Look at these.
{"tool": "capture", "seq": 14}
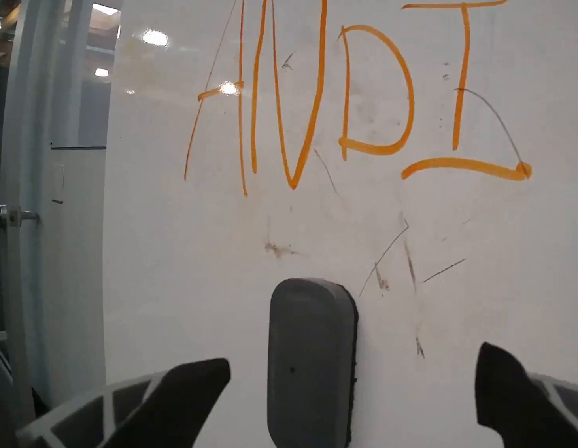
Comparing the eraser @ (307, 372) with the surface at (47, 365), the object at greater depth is the surface at (47, 365).
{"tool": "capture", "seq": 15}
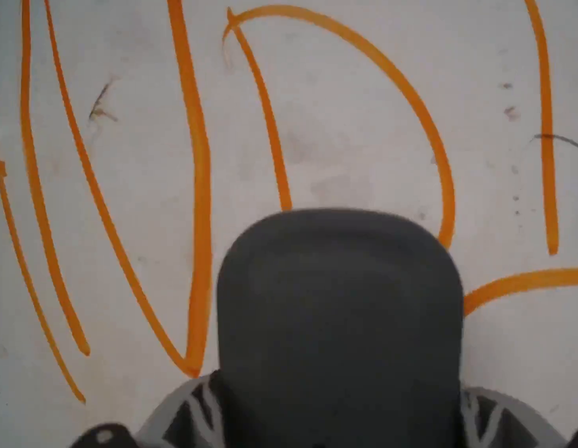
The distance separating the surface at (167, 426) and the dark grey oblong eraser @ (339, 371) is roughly 4.0cm.
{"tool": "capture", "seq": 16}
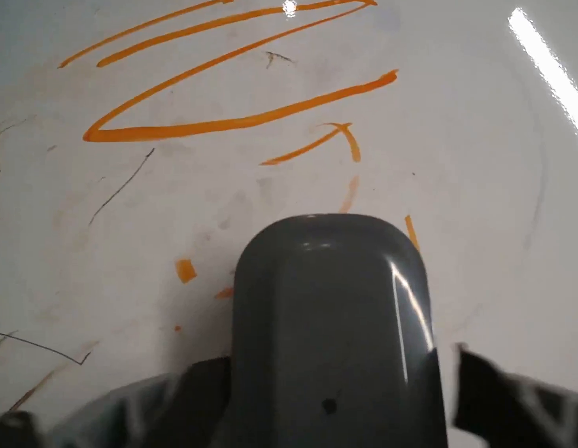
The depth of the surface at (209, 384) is 10.3cm.
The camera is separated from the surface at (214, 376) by 10.5cm.
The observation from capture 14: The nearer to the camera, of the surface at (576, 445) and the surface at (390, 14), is the surface at (576, 445).
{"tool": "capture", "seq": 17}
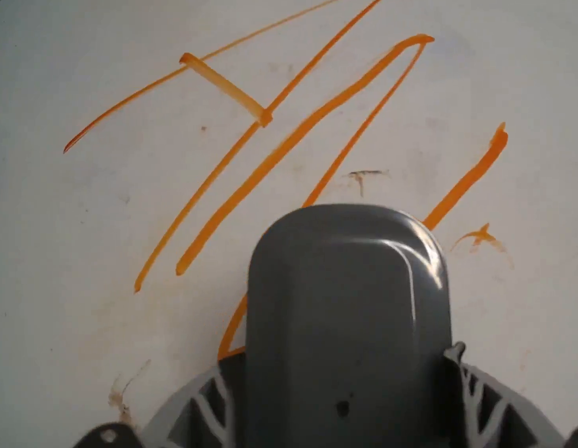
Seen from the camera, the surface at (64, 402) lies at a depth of 15.5cm.
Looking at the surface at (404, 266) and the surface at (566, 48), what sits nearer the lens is the surface at (404, 266).
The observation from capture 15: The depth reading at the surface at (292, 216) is 9.6cm.
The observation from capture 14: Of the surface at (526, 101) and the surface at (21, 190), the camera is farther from the surface at (21, 190).
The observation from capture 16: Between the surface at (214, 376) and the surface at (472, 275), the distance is 9.6cm.
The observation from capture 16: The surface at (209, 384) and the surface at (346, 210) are 7.8cm apart.
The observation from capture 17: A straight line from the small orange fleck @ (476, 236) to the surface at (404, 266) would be 4.2cm long.
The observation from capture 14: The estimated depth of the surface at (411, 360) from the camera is 21.0cm.
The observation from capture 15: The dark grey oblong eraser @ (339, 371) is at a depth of 8.6cm.
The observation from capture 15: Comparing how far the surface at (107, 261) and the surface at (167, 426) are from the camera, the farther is the surface at (107, 261).
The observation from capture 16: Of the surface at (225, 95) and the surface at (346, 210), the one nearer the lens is the surface at (346, 210).
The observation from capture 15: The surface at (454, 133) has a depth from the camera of 9.7cm.
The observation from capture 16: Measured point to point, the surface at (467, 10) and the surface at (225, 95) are 13.5cm apart.
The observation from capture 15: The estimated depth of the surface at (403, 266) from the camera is 8.3cm.
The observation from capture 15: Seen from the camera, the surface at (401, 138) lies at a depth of 10.0cm.
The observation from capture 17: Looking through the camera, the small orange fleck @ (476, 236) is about 12.5cm away.
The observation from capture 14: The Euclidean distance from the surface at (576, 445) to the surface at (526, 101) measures 16.5cm.
